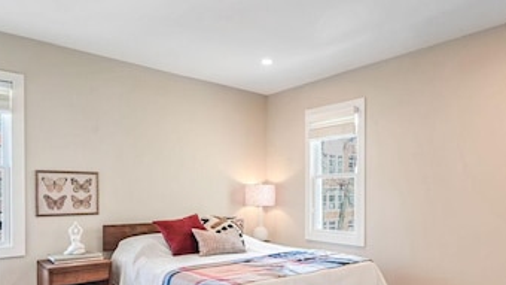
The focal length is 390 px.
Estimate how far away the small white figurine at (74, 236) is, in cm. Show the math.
Edge pixels: (77, 221), (70, 255)
True size ≈ 32.3 cm
Apparent size = √((77 - 70)² + (255 - 221)²) = 35 px
Depth = focal length × true size / apparent size = 390 × 32.3 / 35 = 359.9 cm
